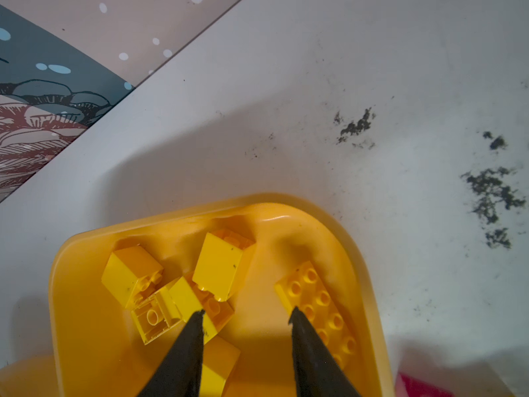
- Suppose someone rolled the yellow block seen at 300,290 directly at the small yellow plastic cube brick seen at 133,272. Would it head toward the left or right of the photo?
- Left.
- To centre the small yellow plastic cube brick seen at 133,272 in the frame, would a right or left pan of the camera help?
- Left.
